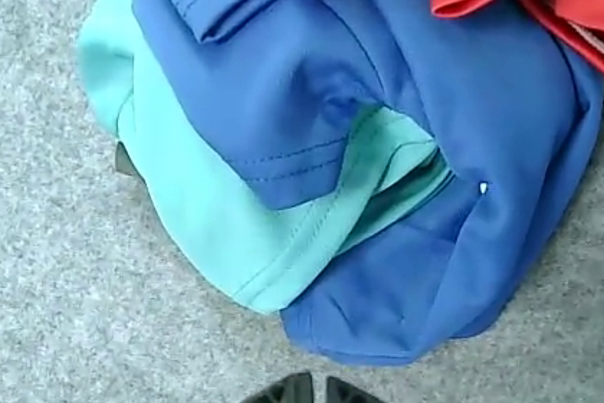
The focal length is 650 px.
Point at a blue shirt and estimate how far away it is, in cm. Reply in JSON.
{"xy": [292, 62], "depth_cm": 19.0}
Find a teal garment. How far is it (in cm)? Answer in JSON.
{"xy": [261, 254], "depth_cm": 23.8}
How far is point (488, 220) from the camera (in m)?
0.211
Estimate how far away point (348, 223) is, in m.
0.233
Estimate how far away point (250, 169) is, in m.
0.197
